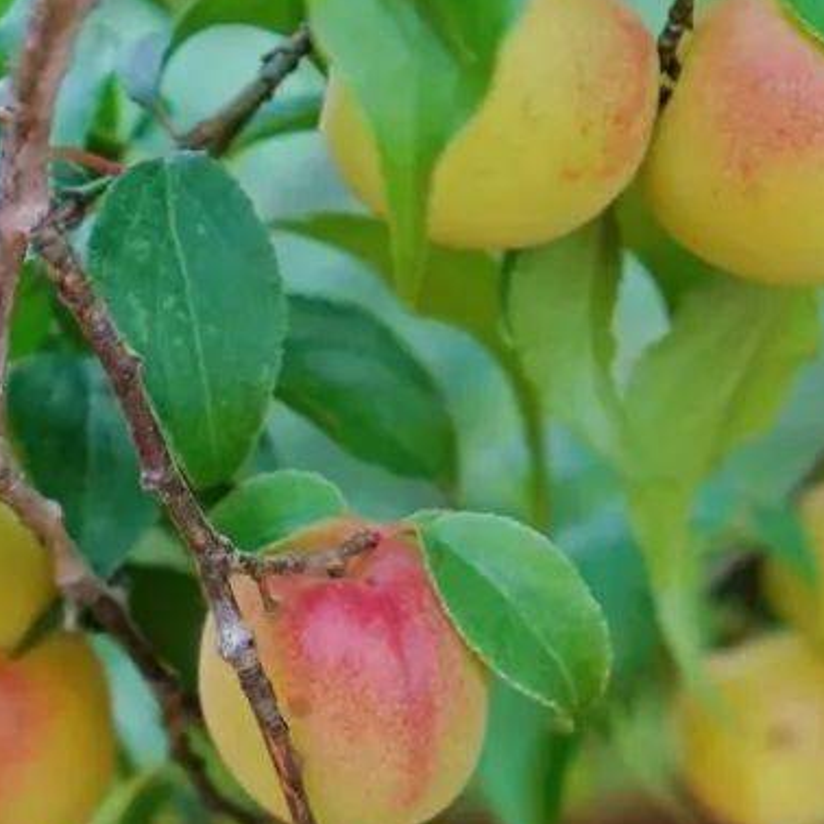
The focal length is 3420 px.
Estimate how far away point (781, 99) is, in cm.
47.1
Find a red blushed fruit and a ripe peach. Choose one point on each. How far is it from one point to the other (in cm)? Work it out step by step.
Red blushed fruit: at (354, 689), depth ≈ 46.9 cm
Ripe peach: at (528, 120), depth ≈ 44.9 cm
Offset in the image plane ≈ 7.8 cm
Depth offset = 46.9 - 44.9 = 2.0 cm
Distance = √(offset in the image plane² + depth offset²) = √(7.8² + 2.0²) = 8.1 cm
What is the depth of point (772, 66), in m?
0.47
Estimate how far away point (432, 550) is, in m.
0.47
